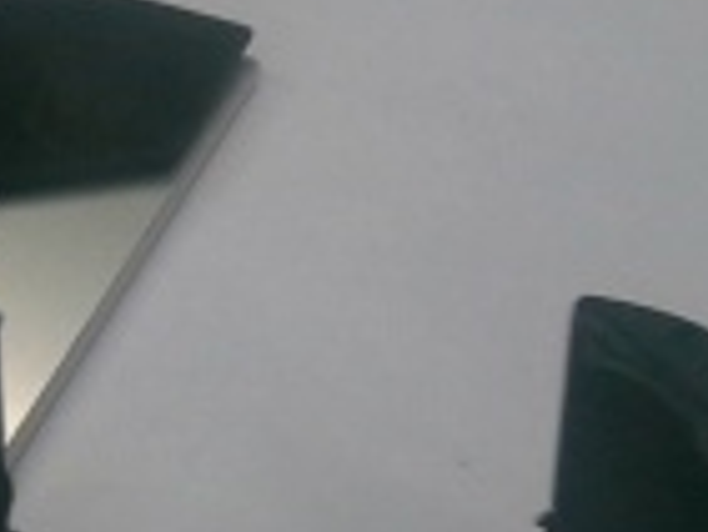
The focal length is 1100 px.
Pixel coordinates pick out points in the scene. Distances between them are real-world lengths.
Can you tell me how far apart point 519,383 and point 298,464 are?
45 mm

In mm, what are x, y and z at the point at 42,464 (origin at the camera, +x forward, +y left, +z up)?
(167, 49, -32)

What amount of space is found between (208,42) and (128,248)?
2.75 inches

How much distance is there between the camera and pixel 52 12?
252 mm

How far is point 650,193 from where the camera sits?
247mm

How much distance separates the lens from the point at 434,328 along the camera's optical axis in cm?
20.5

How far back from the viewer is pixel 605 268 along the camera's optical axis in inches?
8.94

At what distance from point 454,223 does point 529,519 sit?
6.9 centimetres

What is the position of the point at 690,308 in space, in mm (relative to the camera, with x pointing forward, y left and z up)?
(224, -64, -9)

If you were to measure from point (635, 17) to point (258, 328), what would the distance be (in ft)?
0.509

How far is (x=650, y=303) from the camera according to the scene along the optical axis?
0.731ft

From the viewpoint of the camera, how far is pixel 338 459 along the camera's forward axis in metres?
0.180

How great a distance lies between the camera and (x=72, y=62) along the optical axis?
0.239 metres

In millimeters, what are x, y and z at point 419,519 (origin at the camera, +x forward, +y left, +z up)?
(175, -10, -40)

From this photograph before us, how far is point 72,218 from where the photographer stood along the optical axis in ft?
0.676

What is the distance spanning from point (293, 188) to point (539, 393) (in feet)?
0.213

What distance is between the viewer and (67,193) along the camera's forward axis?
210mm
